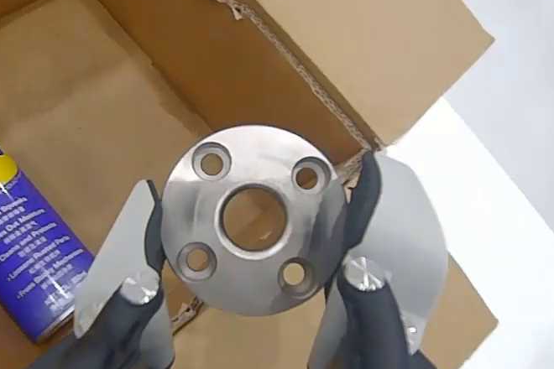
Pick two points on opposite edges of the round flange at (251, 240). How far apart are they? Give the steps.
True span ≈ 5.6 cm
Endpoints: (250, 314), (255, 125)
Apparent span = √((255 − 250)² + (314 − 125)²) = 189 px
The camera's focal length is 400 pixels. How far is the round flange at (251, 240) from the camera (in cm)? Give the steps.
Distance from the camera = focal length × true span / apparent span = 400 × 5.6 / 189 = 11.9 cm
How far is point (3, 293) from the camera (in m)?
0.26
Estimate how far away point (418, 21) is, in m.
0.25
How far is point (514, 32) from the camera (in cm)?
155.4
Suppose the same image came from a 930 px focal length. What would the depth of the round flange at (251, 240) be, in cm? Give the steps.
Distance from the camera = focal length × true span / apparent span = 930 × 5.6 / 189 = 27.6 cm
